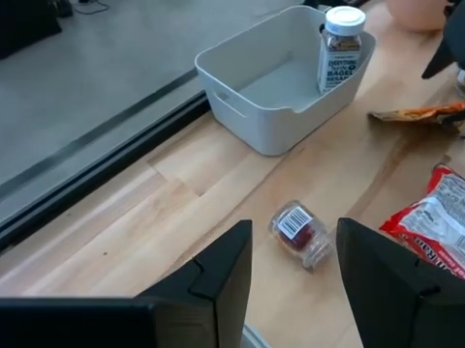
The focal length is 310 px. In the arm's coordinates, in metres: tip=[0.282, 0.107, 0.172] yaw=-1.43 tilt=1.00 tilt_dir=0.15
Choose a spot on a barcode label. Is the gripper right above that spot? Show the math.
Barcode label: at (297, 217)
Going straight down, the gripper lands at: (284, 336)
Offset right in the image ≈ 0.014 m
Offset up in the image ≈ 0.090 m
Image right, in the arm's axes = (cos(yaw), sin(yaw)) = (cos(-1.43), sin(-1.43)) = (0.140, -0.990)
Image up, in the arm's axes = (-sin(yaw), cos(yaw)) = (0.990, 0.140)
Move = offset right × image right + offset up × image up = 0.014 × (0.140, -0.990) + 0.090 × (0.990, 0.140) = (0.091, -0.001) m
New position = tip + move = (0.282, 0.107) + (0.091, -0.001) = (0.373, 0.106) m
Length of the move = √(0.091² + (-0.001)²) = 0.091 m
Lined up (within 0.02 m)? 0.091 ≥ 0.02, so no
